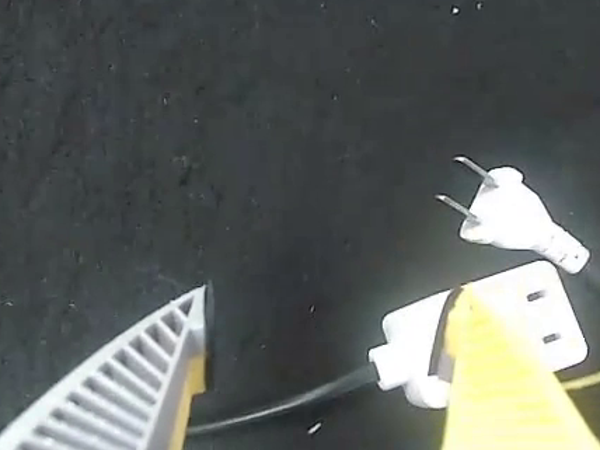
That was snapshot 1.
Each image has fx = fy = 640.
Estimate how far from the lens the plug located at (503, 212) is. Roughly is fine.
19 cm
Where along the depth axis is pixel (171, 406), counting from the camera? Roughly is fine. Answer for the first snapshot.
10 cm
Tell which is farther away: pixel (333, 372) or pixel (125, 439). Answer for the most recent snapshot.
pixel (333, 372)
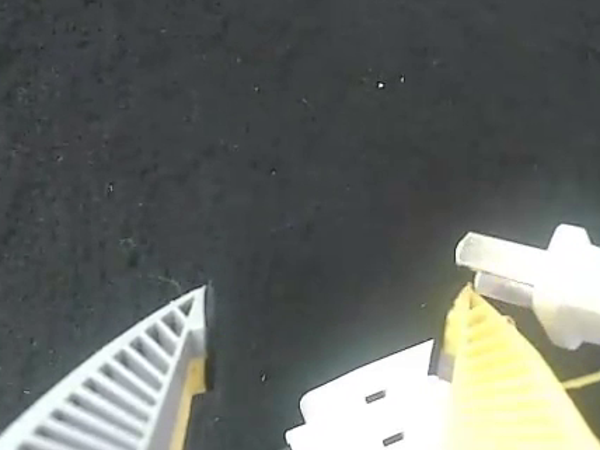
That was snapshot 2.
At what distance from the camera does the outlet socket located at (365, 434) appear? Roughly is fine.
17 cm
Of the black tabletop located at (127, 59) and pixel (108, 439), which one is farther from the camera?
the black tabletop located at (127, 59)
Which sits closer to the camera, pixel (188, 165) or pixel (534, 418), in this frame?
pixel (534, 418)
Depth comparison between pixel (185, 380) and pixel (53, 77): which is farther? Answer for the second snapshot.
pixel (53, 77)
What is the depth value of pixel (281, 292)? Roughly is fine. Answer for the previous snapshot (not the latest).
18 cm
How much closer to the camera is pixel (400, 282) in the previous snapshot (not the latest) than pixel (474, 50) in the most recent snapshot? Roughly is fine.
6 cm
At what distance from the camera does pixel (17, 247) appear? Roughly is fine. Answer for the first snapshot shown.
17 cm
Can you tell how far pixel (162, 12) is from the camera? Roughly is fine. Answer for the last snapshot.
22 cm
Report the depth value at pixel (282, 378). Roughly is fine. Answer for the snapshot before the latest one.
18 cm
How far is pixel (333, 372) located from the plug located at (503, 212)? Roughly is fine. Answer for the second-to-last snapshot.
7 cm
